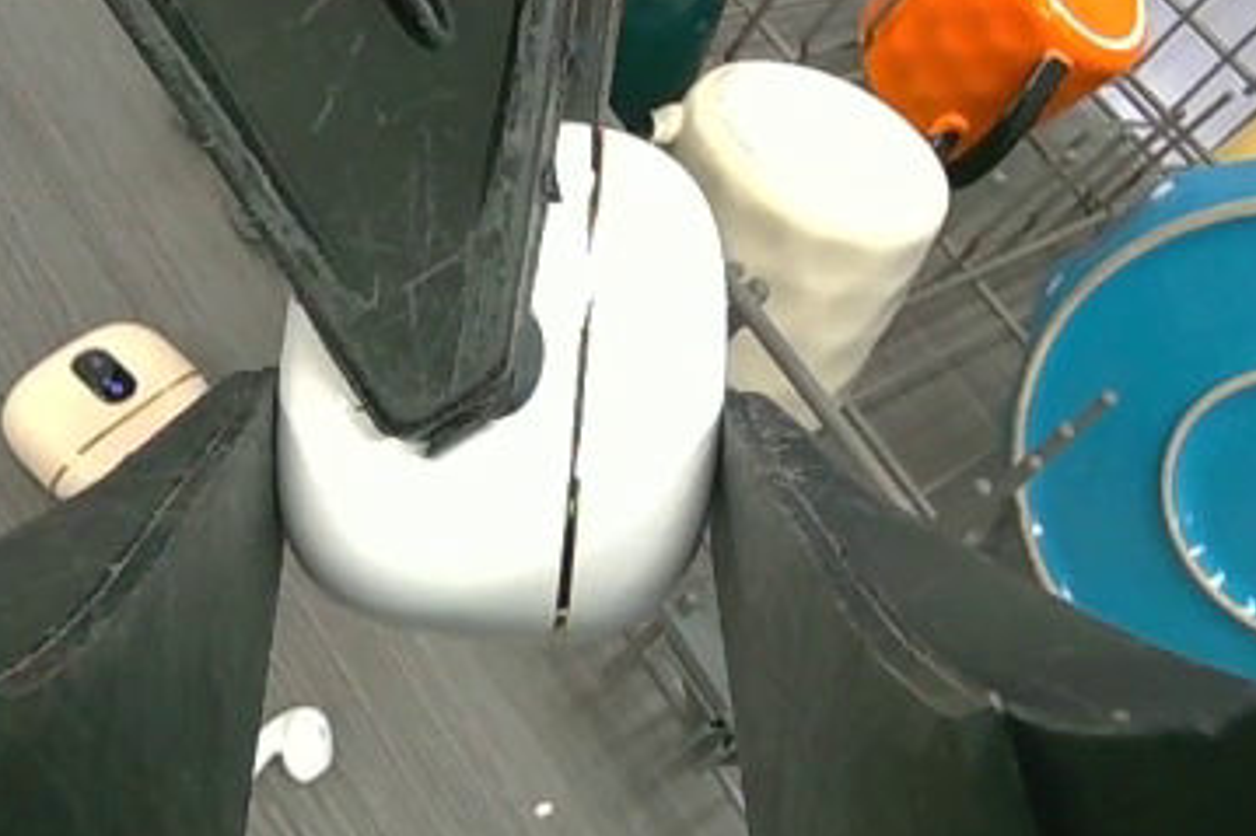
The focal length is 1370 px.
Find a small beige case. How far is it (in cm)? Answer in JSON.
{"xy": [68, 431], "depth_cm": 35.4}
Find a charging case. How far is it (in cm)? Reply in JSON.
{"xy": [449, 540], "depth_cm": 12.8}
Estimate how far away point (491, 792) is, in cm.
36.7
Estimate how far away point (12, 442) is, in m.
0.36
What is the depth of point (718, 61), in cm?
60.8
